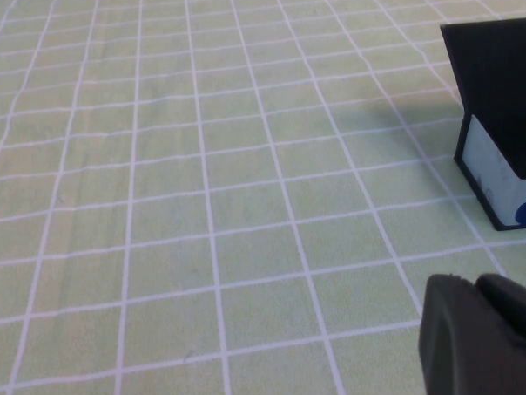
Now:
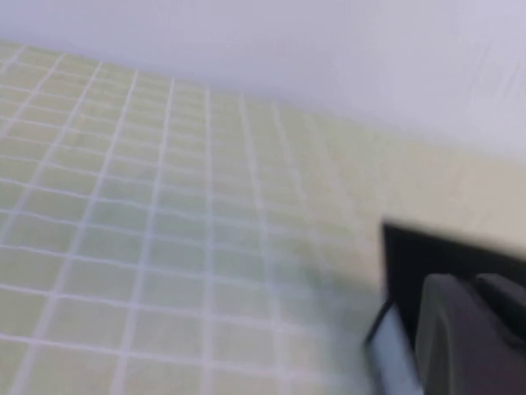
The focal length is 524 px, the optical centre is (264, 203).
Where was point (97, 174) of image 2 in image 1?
[134, 79]
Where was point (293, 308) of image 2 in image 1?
[369, 147]
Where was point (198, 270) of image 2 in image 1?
[261, 140]
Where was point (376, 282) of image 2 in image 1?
[456, 94]
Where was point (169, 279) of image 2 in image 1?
[233, 157]
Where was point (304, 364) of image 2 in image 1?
[394, 198]
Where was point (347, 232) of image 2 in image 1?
[409, 53]
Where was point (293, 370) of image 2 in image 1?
[383, 206]
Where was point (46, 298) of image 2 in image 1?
[123, 207]
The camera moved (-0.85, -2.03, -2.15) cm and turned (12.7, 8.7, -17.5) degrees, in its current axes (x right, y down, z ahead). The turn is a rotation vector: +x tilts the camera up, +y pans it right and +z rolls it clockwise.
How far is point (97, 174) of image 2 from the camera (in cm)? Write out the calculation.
In image 1: (134, 79)
Lens distortion: small
With the camera's turn undone = (134, 79) rotated by (-12.7, -8.7, 17.5) degrees = (80, 148)
Parallax in y = 148 - 174 = -26 px
Pixels from centre = 148 - 203 = -55 px
Depth = (focal length * move down - pixels from centre * move ahead) / parallax = (524 * (-2.03) - (-55) * (-2.15)) / (-26) = (-1063.72 - 118.25) / (-26) = -1181.97 / (-26) = 45.5 cm
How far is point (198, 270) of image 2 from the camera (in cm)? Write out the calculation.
In image 1: (261, 140)
Lens distortion: small
With the camera's turn undone = (261, 140) rotated by (-12.7, -8.7, 17.5) degrees = (183, 245)
Parallax in y = 245 - 270 = -25 px
Pixels from centre = 245 - 203 = 42 px
Depth = (focal length * move down - pixels from centre * move ahead) / parallax = (524 * (-2.03) - 42 * (-2.15)) / (-25) = (-1063.72 - (-90.3)) / (-25) = -973.42 / (-25) = 38.9 cm
